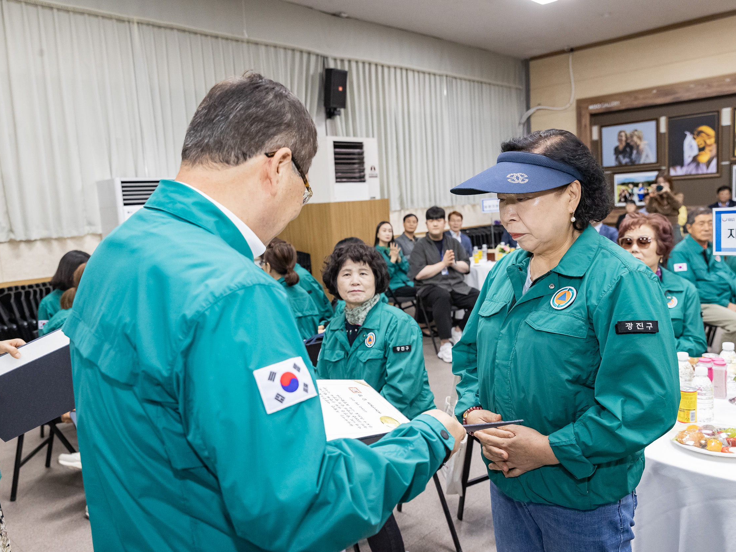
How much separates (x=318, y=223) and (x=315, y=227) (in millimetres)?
81

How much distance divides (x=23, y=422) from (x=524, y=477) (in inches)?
64.3

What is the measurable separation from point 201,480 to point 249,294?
0.27m

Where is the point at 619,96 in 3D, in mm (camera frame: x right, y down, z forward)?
(4263, -3041, 9205)

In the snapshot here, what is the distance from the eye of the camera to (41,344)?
1860 millimetres

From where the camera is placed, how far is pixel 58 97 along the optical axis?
496 cm

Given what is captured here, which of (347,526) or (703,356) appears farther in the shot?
(703,356)

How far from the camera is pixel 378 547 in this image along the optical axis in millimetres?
2018

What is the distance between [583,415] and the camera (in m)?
1.25

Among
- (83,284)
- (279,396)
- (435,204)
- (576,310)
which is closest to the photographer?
(279,396)

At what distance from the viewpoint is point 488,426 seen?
1.31 meters

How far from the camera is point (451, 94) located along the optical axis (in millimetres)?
8857

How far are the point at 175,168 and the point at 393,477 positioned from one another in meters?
5.65

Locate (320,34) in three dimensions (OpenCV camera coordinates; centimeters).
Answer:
(-61, -313, 703)

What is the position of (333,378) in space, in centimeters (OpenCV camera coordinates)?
(-16, 46, 243)

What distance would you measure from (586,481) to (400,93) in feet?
24.6

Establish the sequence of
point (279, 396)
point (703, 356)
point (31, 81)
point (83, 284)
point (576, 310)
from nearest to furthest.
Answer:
1. point (279, 396)
2. point (83, 284)
3. point (576, 310)
4. point (703, 356)
5. point (31, 81)

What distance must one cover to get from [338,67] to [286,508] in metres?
7.33

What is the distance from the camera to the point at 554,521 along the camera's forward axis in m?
1.34

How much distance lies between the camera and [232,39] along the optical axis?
6165 millimetres

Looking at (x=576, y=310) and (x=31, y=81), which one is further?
(x=31, y=81)

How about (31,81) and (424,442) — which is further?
(31,81)

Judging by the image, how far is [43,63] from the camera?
16.0 feet
